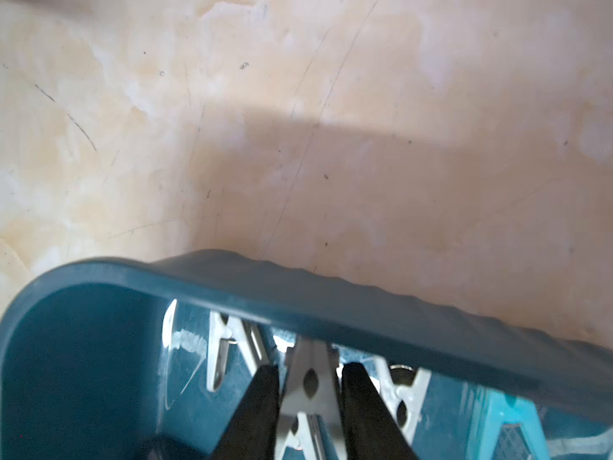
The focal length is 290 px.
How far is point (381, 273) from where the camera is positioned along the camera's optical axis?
0.417 ft

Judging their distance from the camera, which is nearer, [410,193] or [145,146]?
[410,193]

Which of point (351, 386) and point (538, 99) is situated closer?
point (351, 386)

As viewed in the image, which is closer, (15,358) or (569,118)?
(15,358)

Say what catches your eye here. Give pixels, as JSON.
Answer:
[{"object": "grey plastic peg", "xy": [310, 392]}]

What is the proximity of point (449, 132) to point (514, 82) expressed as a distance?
28mm

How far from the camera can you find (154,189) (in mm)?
144

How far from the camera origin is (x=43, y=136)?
0.153 metres

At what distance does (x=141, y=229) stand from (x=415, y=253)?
13.6cm

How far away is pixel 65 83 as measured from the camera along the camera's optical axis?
146 mm

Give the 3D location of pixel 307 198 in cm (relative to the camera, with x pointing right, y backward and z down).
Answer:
(0.1, -12.9, -1.3)

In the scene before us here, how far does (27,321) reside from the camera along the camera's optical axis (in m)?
0.083

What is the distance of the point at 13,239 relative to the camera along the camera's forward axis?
0.167 metres

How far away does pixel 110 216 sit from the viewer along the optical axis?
0.151 metres

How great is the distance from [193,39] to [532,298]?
0.181 meters

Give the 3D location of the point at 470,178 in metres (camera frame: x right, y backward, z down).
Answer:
(0.067, -0.116, -0.020)

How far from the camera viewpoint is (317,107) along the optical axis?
0.406ft

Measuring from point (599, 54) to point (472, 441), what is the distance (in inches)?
5.97
